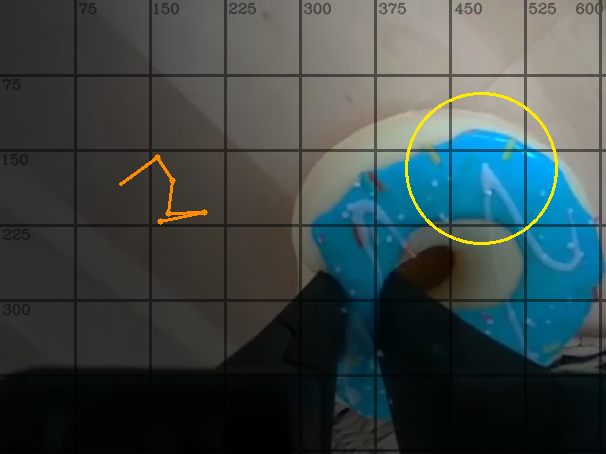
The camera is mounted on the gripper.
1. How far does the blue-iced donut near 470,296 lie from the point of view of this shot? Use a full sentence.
Relative to the camera, the blue-iced donut near 470,296 sits at a depth of 102 millimetres.
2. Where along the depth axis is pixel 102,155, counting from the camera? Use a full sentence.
Looking through the camera, pixel 102,155 is about 116 millimetres away.
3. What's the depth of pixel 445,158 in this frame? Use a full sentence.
Pixel 445,158 lies at roughly 86 millimetres from the camera.
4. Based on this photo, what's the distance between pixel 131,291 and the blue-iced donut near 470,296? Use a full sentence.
As the crow flies, pixel 131,291 to the blue-iced donut near 470,296 is 99 millimetres.
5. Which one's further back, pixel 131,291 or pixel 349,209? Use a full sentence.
Of pixel 131,291 and pixel 349,209, the more distant from the viewpoint is pixel 131,291.
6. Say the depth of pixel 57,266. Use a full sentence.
The camera depth at pixel 57,266 is 126 millimetres.
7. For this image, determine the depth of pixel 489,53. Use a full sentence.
Along the camera's viewing axis, pixel 489,53 is 110 millimetres out.
